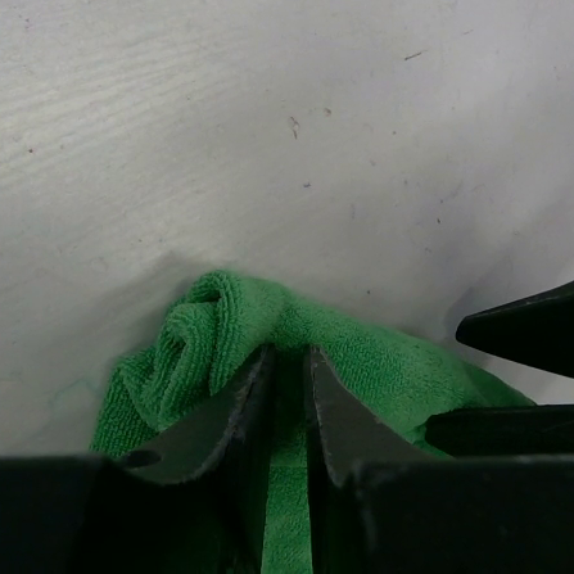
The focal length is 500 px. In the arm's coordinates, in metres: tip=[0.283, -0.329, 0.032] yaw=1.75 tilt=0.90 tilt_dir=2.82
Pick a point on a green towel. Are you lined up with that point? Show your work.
Green towel: at (405, 378)
Spot straight below the gripper: (286, 351)
Error right in the image ≈ 0.040 m
Error up in the image ≈ -0.013 m
Image right, in the arm's axes = (cos(yaw), sin(yaw)) = (cos(1.75), sin(1.75)) = (-0.178, 0.984)
Image up, in the arm's axes = (-sin(yaw), cos(yaw)) = (-0.984, -0.178)
Move = error right × image right + error up × image up = 0.040 × (-0.178, 0.984) + (-0.013) × (-0.984, -0.178) = (0.006, 0.042) m
New position = tip + move = (0.283, -0.329) + (0.006, 0.042) = (0.289, -0.287) m
Distance to move = √(0.006² + 0.042²) = 0.042 m
Lined up (within 0.02 m)? 0.042 ≥ 0.02, so no
